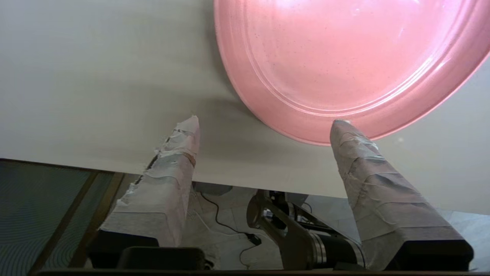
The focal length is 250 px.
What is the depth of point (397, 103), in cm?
20.5
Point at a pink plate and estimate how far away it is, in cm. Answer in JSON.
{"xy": [363, 61], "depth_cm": 19.2}
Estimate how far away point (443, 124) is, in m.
0.24
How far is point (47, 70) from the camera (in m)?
0.17
